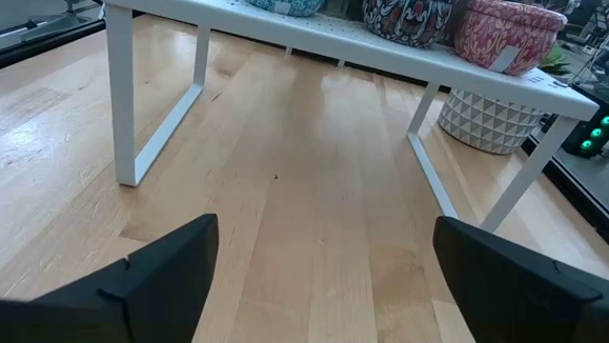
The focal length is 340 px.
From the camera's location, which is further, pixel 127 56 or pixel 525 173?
pixel 525 173

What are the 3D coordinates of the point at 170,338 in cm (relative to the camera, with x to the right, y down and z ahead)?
(-3.0, 3.7, 7.5)

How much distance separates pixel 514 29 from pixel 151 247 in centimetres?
23.8

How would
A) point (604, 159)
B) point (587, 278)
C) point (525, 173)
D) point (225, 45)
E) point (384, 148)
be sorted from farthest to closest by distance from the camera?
point (604, 159) > point (225, 45) > point (384, 148) > point (525, 173) > point (587, 278)

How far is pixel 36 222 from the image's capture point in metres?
0.230

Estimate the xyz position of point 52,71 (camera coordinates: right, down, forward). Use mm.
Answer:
(-303, -120, 400)

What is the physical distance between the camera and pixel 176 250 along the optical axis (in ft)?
0.254

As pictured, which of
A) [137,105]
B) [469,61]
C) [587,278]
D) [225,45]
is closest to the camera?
[587,278]

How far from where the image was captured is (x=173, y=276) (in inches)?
2.95

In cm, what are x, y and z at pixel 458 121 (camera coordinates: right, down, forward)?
(23.1, -7.5, 51.8)

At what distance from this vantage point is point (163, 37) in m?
0.576

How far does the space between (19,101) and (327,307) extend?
36.1 cm

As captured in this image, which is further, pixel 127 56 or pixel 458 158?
pixel 458 158

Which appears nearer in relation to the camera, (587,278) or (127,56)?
(587,278)

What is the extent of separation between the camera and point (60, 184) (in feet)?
0.862

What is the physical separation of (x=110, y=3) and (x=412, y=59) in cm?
18.1

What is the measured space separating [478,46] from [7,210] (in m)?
0.341

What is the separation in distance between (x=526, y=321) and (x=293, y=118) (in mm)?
397

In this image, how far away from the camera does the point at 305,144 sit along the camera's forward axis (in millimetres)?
403

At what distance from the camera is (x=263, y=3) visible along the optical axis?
0.698ft

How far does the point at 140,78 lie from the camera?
0.438 metres

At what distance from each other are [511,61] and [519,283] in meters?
0.200

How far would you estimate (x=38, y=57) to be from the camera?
16.67 inches
